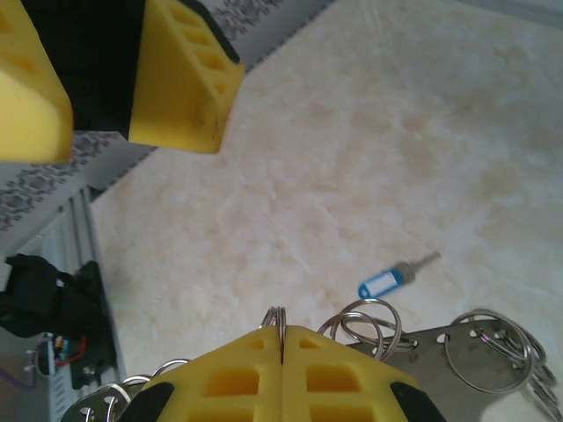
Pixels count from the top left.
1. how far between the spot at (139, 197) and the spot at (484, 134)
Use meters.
About 0.549 m
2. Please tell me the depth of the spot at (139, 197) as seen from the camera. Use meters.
About 0.629 m
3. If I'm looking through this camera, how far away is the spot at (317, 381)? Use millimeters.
About 71 mm
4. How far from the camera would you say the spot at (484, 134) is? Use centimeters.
About 40.1 cm
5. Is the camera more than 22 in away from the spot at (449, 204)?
Nope
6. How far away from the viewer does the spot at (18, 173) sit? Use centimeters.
About 65.1 cm
